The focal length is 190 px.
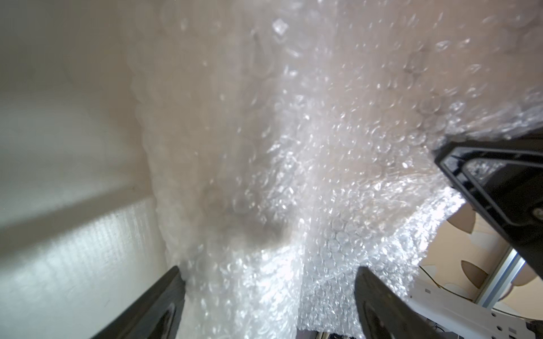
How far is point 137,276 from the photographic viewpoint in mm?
124

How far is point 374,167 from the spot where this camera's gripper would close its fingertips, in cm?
9.4

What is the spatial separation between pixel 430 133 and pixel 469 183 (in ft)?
0.17

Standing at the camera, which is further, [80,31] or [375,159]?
[375,159]

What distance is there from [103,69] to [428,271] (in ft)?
2.95

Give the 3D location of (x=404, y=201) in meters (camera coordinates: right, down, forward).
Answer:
(0.101, 0.023, 0.143)

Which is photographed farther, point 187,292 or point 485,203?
point 485,203

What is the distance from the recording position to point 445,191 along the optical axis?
0.475ft

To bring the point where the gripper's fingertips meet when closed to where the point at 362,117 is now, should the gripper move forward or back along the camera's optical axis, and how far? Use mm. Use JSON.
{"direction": "forward", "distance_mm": 22}

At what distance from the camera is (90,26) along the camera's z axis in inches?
3.20

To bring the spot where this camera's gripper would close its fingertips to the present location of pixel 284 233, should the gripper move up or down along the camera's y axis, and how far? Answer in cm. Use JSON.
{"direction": "up", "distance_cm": 2.0}

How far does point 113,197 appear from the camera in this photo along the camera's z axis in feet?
0.34

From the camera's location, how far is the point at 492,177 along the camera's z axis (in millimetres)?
131

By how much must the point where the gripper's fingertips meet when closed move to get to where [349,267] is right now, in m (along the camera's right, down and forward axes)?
(0.070, 0.033, 0.073)

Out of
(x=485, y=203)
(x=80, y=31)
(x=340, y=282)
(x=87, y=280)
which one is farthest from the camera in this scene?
(x=340, y=282)

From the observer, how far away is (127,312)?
0.07m

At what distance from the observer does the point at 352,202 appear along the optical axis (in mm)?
139

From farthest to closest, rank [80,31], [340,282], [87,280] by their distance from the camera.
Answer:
1. [340,282]
2. [87,280]
3. [80,31]

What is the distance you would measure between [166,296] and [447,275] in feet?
2.88

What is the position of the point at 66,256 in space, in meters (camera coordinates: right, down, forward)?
(-0.101, 0.041, 0.094)

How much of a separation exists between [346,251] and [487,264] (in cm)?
77.4

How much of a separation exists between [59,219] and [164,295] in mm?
63

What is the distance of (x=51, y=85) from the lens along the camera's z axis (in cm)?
7.7

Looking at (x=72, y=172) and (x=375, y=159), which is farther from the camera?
(x=375, y=159)

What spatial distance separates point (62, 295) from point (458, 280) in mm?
935

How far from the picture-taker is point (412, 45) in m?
0.10

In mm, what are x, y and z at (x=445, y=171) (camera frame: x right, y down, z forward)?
(120, 2, 129)
